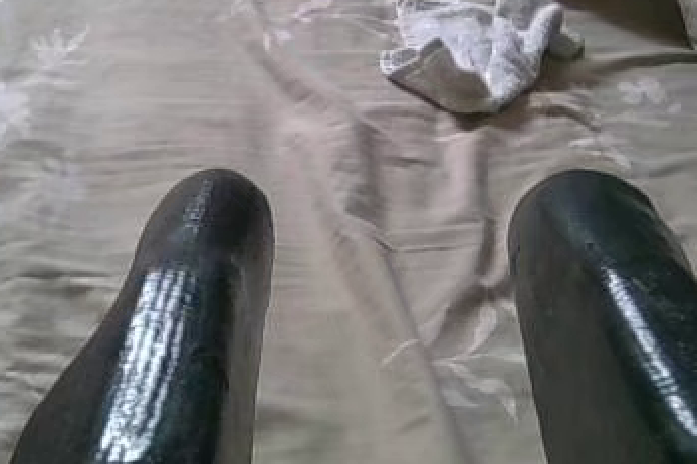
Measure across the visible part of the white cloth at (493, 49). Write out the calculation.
True size ≈ 17.8 cm
Edge pixels: (380, 60), (582, 42)
Size in pixels = √((582 − 380)² + (60 − 42)²) = 203 px
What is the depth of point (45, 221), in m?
0.495
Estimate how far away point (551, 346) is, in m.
0.089
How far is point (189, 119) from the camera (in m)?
0.584
